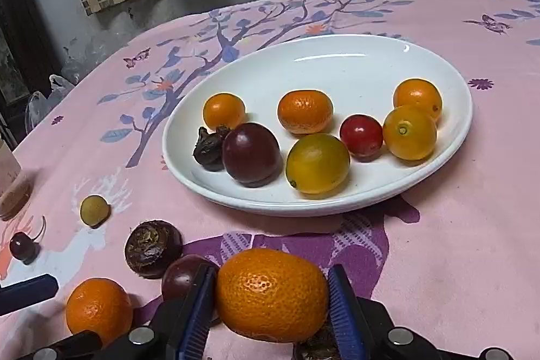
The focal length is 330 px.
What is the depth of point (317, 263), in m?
0.19
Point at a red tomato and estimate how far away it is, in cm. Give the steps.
Pixel: (358, 131)
Edge pixels: (350, 116), (375, 154)
Apparent span = sqrt((375 - 350)^2 + (154 - 116)^2) = 45 px
Physical span: about 3.1 cm
Depth = focal length * physical span / apparent span = 330 * 3.1 / 45 = 22.7 cm
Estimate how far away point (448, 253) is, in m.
0.16
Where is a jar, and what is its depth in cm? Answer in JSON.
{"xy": [10, 188], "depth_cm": 31.6}
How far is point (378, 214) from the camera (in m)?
0.20
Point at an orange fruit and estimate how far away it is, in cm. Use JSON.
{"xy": [271, 295], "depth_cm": 10.7}
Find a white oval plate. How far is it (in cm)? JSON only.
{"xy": [358, 70], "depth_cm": 31.9}
